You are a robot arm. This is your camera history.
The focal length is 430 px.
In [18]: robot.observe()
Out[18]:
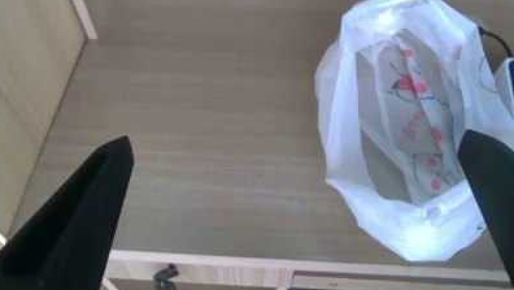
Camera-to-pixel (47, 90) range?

52.0 centimetres

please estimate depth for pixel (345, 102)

46.3 centimetres

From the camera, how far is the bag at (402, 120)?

54.3 centimetres

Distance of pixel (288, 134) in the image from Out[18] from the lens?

53.1 centimetres

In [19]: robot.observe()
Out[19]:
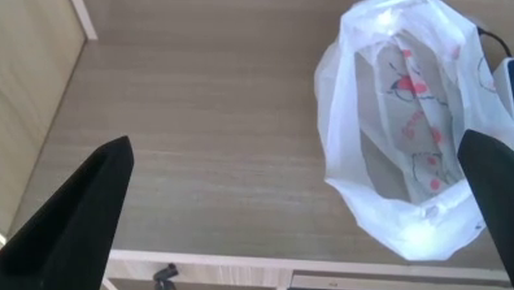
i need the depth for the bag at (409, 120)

54.4 centimetres

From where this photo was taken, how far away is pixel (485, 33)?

64.6 centimetres

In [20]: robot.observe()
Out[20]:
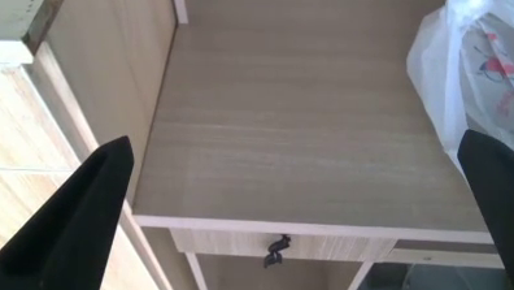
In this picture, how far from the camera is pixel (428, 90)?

51.1 centimetres

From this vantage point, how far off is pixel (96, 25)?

35.5 centimetres

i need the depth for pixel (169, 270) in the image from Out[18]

47.7 centimetres

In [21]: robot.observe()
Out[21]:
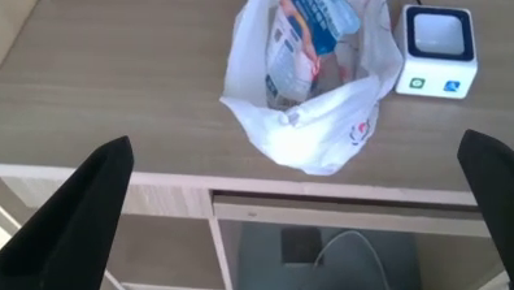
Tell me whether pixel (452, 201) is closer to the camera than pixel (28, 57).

yes

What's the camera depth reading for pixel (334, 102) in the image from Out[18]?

45.8 centimetres

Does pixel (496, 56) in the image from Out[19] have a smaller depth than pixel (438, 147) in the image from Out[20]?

no

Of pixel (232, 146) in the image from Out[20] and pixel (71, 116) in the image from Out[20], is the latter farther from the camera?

no

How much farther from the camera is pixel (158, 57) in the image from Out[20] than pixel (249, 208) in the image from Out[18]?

9.0 centimetres

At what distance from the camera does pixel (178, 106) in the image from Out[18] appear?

55.5 centimetres

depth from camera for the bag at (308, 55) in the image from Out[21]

46.9 centimetres

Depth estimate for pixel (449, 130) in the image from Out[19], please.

52.5 centimetres

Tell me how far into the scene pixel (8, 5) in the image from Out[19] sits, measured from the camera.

44.2 centimetres

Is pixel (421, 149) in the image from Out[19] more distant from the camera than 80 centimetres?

no

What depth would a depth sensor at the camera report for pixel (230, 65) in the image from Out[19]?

60.2 centimetres

